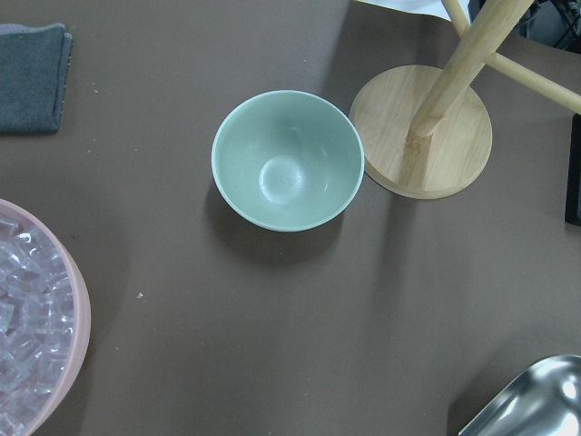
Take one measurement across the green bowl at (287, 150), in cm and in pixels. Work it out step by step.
True size ≈ 13.3 cm
Opposite edges: (211, 160), (363, 160)
Size in the image = 363 − 211 = 152 px
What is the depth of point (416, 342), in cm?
38.4
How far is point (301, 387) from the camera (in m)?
0.369
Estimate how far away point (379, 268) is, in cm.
40.1
